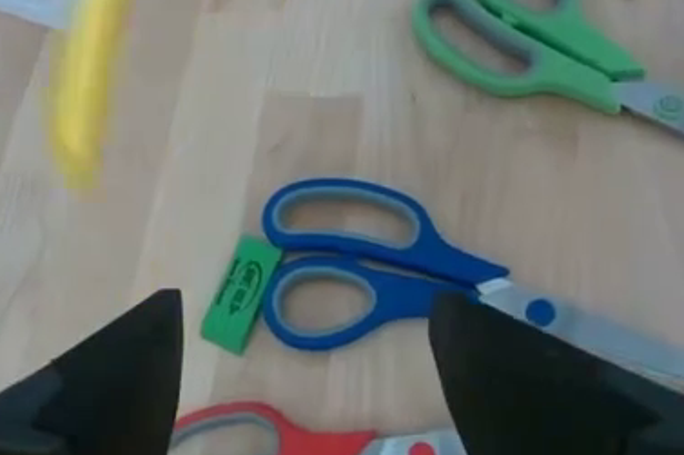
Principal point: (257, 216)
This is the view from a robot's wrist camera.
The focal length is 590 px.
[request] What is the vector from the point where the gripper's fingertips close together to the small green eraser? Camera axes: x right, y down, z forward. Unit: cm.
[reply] (-2.2, 2.5, 13.9)
